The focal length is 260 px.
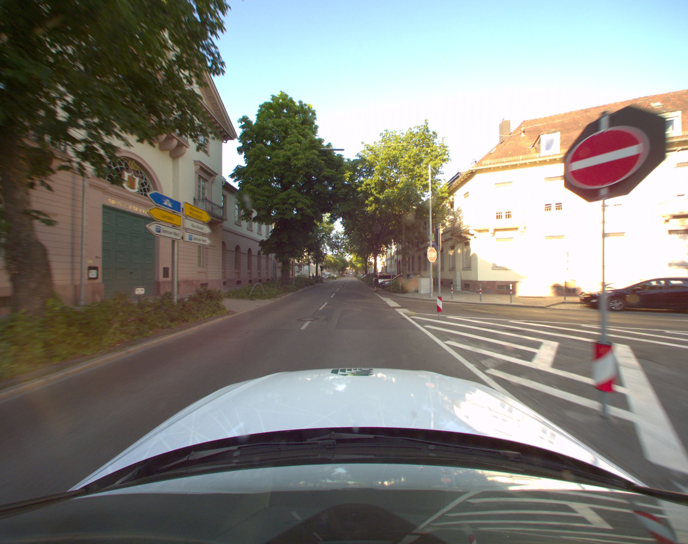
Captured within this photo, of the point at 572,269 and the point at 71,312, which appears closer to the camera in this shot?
the point at 71,312

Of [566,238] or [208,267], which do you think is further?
[208,267]

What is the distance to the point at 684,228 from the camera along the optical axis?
44.7ft

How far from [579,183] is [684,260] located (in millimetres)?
18778

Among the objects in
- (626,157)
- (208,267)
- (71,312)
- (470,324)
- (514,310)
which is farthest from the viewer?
(208,267)

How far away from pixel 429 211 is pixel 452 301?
229 inches

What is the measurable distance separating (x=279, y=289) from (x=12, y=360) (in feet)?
55.8

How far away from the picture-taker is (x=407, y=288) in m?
19.1

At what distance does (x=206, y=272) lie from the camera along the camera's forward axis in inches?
772

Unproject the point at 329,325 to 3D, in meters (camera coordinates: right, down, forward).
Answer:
(-0.57, 1.61, 7.66)

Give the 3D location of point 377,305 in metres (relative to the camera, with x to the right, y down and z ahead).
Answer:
(1.43, 1.71, 12.80)

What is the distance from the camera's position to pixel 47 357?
180 inches

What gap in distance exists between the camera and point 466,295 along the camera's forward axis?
54.6 ft

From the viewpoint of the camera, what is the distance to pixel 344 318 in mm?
8852

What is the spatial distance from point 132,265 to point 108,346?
10763 mm

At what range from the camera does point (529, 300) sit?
13941mm

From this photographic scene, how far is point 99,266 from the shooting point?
11.6 m

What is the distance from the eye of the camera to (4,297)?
810cm

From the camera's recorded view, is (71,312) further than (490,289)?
No

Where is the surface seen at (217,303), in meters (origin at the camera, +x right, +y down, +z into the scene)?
(-5.32, 1.32, 10.45)

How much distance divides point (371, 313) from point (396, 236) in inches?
621

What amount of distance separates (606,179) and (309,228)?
21546 mm

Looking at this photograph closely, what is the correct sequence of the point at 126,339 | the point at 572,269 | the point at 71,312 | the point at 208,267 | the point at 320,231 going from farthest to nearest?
1. the point at 320,231
2. the point at 208,267
3. the point at 572,269
4. the point at 126,339
5. the point at 71,312
